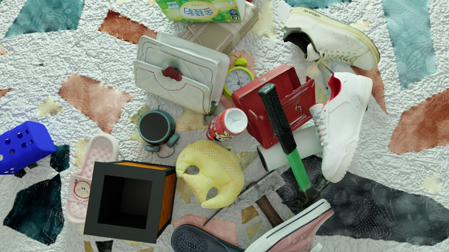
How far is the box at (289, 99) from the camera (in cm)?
73.6
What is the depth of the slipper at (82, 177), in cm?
75.5
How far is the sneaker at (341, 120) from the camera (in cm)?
68.7
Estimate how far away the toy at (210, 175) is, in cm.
74.7
